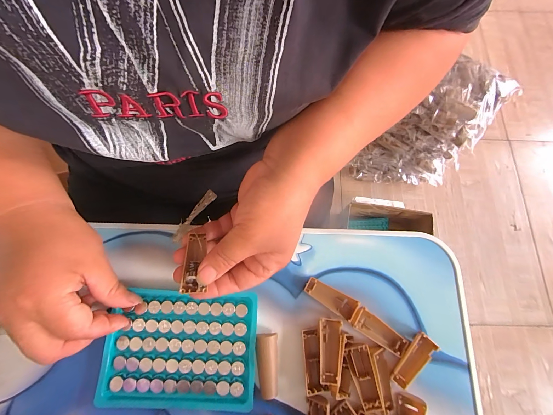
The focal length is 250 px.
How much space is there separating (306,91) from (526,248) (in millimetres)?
1035

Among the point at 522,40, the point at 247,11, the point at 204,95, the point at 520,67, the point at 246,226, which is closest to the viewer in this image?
the point at 247,11

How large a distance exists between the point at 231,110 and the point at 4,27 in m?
0.114

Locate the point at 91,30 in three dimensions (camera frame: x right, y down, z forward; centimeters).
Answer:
(-9.6, -9.2, 13.1)

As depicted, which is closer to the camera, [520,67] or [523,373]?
[523,373]

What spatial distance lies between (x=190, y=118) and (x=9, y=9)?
92mm

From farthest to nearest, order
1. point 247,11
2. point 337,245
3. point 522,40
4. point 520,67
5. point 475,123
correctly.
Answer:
point 522,40 > point 520,67 > point 475,123 > point 337,245 > point 247,11

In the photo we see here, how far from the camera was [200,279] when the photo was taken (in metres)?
0.198

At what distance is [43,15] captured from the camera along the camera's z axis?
122 mm

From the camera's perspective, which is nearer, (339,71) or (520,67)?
(339,71)

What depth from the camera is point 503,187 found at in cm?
85.6

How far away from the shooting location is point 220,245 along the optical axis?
193 mm

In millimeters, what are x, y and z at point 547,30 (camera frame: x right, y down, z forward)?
(1161, -755, 1077)

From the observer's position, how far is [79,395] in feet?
0.716

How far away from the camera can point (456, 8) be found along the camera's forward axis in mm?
184

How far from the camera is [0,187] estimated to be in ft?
0.609

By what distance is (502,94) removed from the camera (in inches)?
23.92

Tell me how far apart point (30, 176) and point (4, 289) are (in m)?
0.086

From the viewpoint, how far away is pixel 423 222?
67.6 centimetres

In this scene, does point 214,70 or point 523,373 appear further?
point 523,373

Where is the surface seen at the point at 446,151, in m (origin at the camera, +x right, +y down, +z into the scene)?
(0.431, -0.143, 0.636)

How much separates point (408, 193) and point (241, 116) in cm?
81.2

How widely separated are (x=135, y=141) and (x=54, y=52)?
0.229 ft
